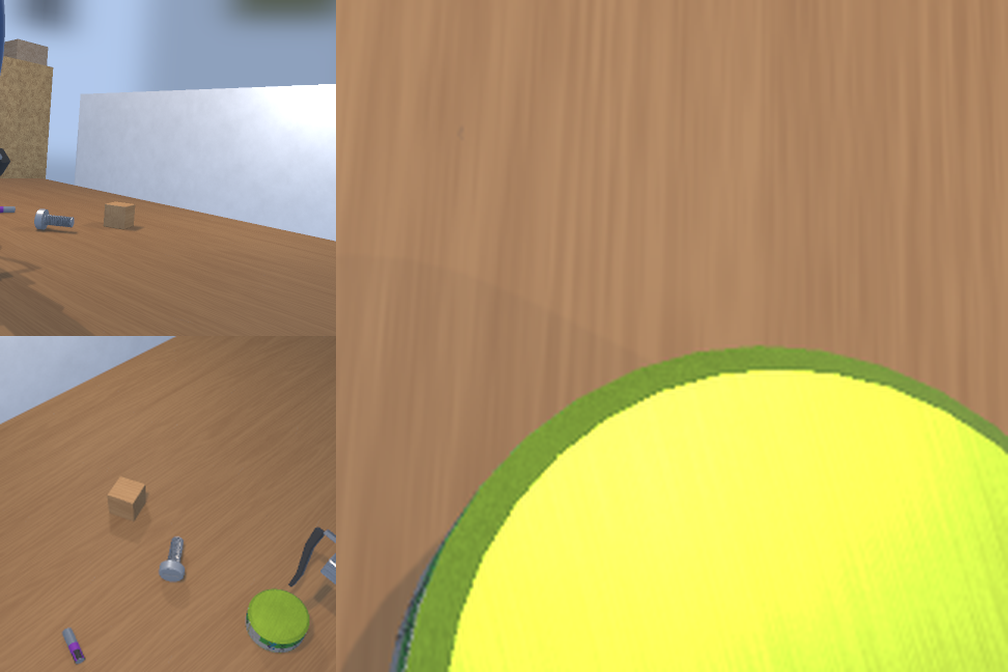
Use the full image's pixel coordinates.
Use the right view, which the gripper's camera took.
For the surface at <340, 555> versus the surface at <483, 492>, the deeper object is the surface at <340, 555>.
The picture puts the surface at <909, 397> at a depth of 15.0 cm.
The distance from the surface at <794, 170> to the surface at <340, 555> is 8.6 cm.
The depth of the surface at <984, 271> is 19.9 cm.
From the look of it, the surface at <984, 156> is 20.6 cm from the camera.
